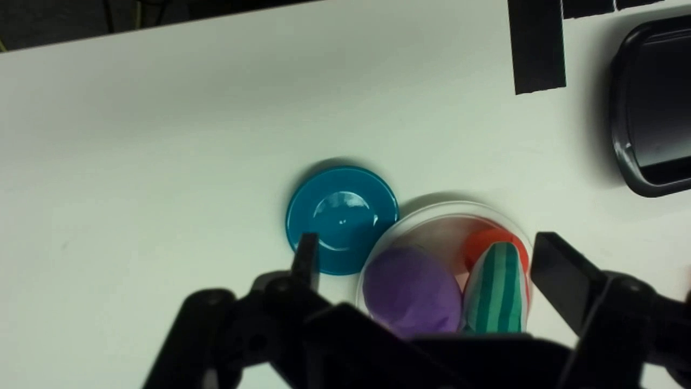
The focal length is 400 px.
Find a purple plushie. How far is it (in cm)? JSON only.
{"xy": [410, 291], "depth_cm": 30.3}
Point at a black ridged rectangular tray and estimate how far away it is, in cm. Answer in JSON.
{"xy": [620, 146], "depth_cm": 35.0}
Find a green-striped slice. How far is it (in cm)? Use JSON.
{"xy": [496, 286], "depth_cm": 29.2}
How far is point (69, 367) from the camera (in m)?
0.34
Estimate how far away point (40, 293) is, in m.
0.33
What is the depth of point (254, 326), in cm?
11.3
